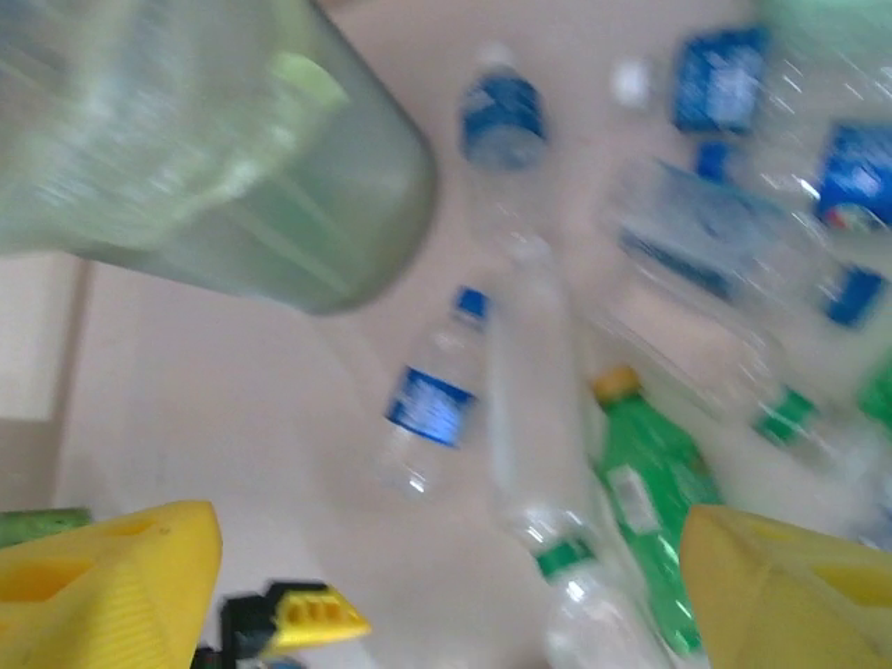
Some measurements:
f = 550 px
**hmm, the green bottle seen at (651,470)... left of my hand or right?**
Confirmed: right.

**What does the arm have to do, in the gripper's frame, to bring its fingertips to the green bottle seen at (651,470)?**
You'd move 111 millimetres to the right, 129 millimetres down and 167 millimetres forward.

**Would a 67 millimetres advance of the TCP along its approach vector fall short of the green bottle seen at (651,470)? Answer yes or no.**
yes

